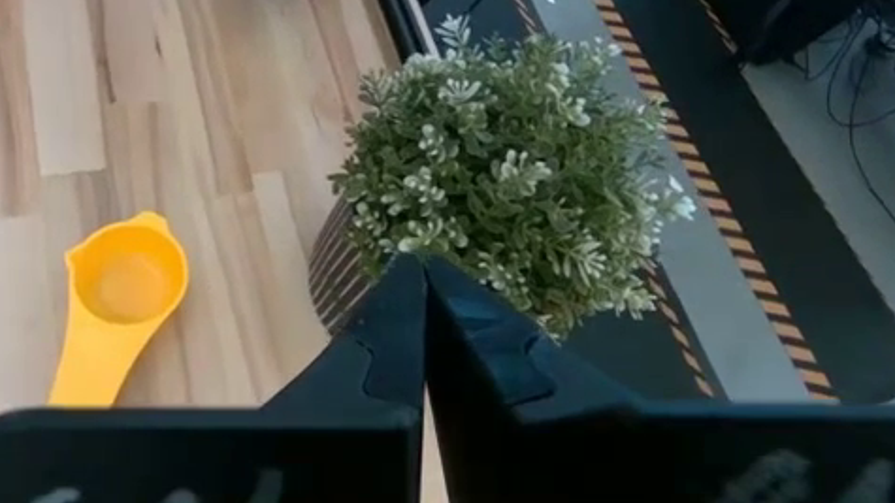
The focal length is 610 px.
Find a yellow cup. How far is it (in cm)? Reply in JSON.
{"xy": [129, 266], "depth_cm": 38.0}
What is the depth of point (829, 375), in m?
1.650
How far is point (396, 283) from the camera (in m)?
0.091
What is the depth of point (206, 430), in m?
0.035
